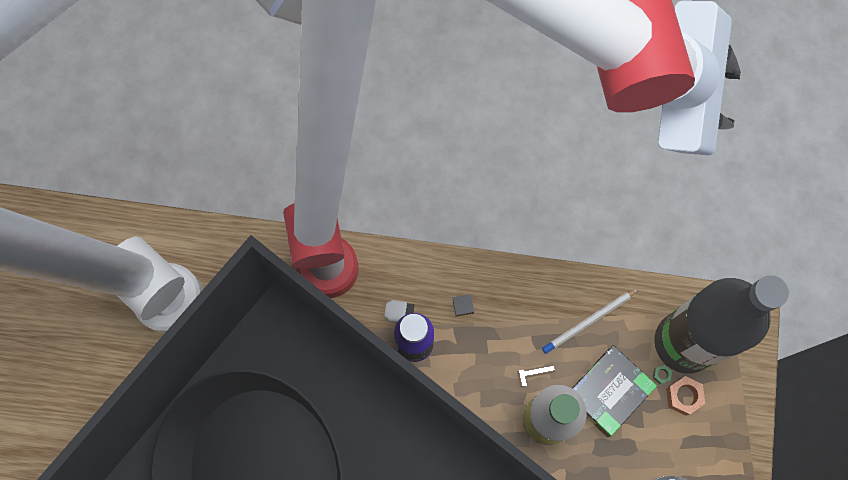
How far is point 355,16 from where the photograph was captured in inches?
21.65

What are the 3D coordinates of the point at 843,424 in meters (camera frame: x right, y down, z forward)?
(0.598, 0.263, 1.388)

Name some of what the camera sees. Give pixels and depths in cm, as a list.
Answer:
- pencil [587,322]: 116.6 cm
- box [613,390]: 112.6 cm

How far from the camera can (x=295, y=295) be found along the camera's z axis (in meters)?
1.170

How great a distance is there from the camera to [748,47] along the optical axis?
7.335 ft

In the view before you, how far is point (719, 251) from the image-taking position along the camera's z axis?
2.114 meters

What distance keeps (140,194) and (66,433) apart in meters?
1.078

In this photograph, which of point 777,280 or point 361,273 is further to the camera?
point 361,273

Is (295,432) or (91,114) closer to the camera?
(295,432)

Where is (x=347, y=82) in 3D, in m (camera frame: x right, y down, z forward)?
(-0.050, -0.102, 0.633)

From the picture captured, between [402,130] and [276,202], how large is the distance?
1.063 ft

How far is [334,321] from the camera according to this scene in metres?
1.095

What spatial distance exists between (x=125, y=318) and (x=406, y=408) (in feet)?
1.174

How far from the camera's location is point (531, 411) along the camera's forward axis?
1047 millimetres

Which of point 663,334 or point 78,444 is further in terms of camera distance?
point 663,334

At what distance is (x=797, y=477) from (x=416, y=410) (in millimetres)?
733

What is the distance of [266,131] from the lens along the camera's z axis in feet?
7.176

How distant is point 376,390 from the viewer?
1152 millimetres
